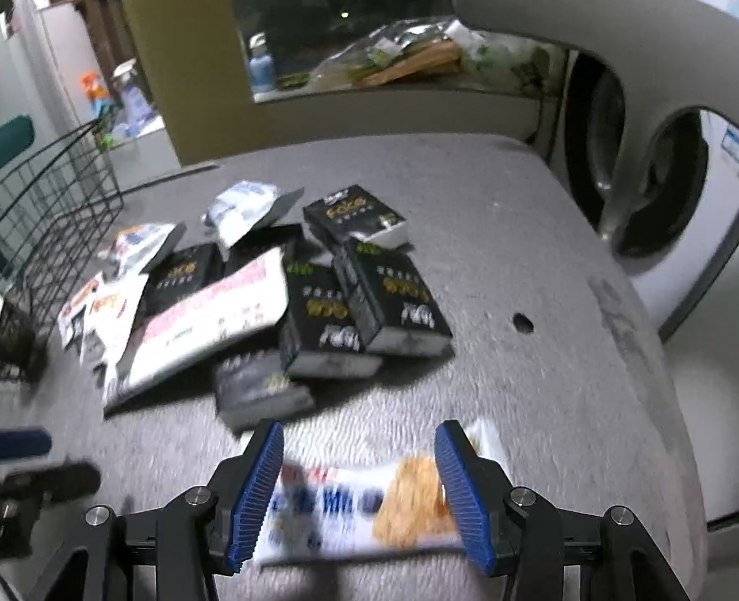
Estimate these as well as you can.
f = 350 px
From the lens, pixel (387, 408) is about 172 millimetres away.
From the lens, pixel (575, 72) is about 559 millimetres away.
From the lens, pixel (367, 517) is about 113 millimetres away.
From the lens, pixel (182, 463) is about 155 millimetres away.
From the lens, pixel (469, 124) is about 816 millimetres away.
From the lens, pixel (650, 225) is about 429 millimetres away.
